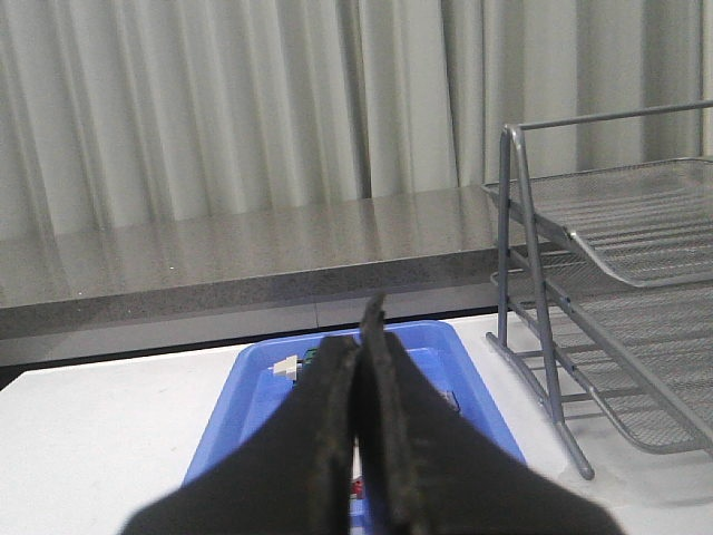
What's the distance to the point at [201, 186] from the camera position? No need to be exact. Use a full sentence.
Looking through the camera, the point at [201, 186] is about 1.3 meters away.
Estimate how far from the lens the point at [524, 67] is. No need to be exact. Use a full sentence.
Seen from the camera, the point at [524, 67] lies at a depth of 1.3 meters.
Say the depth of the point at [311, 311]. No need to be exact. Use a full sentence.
The distance from the camera to the point at [311, 311] is 0.8 meters.
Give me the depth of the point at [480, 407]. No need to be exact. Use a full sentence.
Relative to the camera, the point at [480, 407] sits at a depth of 0.5 meters.
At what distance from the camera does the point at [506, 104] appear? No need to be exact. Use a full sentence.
From where the picture was taken, the point at [506, 104] is about 1.3 meters away.
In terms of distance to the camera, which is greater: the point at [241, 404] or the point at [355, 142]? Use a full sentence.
As for the point at [241, 404] and the point at [355, 142], the farther away is the point at [355, 142].
